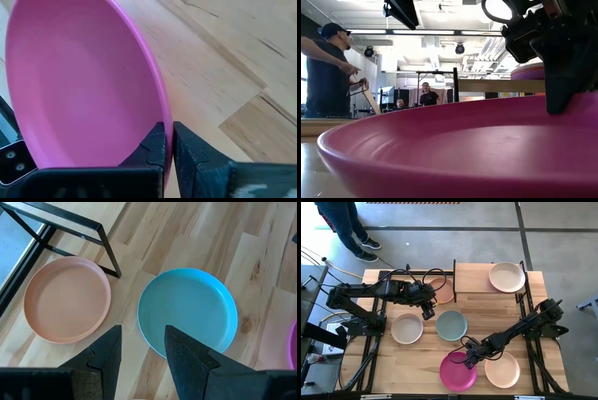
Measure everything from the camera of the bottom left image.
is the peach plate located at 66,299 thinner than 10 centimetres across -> no
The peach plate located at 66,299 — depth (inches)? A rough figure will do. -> 15
